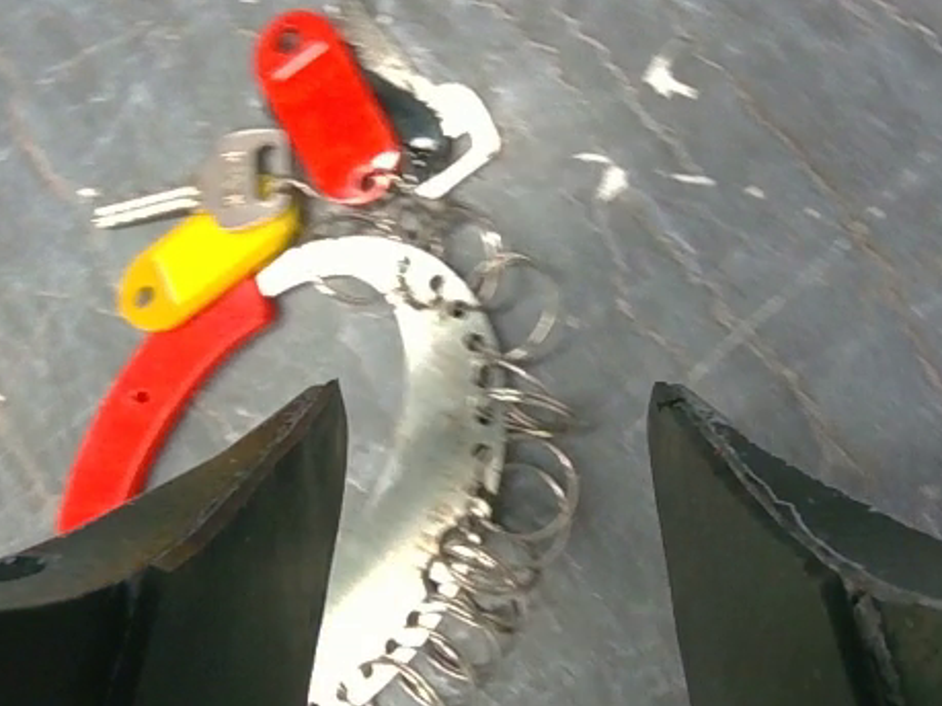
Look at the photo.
In a vertically flipped version of this photo, is the silver key at <251, 150> on the right or left?
[A] left
[B] right
-> A
If y grows downward from the top of the photo, does the yellow key at <204, 257> have a smaller y than the silver key at <251, 150>?
[A] no
[B] yes
-> A
Where would you grab the red-headed key at <319, 93>, its right or left side, to pull it out toward the nearest side edge of the image?
[A] left
[B] right
-> A
From the middle of the image, which direction, left or right, should a sideways sweep go so that it reaches the border having never met the silver key at <251, 150>?
[A] left
[B] right
-> B
